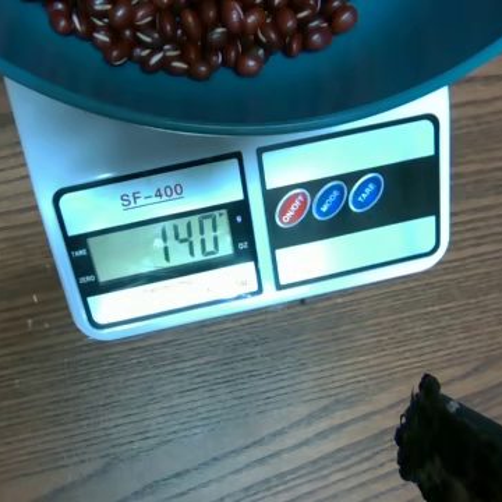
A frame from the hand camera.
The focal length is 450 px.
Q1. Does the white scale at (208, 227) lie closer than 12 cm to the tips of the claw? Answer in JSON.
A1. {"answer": true}

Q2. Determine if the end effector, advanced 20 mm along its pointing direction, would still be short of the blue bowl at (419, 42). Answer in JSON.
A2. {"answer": true}

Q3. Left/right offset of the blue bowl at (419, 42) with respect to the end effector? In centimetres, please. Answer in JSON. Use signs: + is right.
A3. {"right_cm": 5.1}

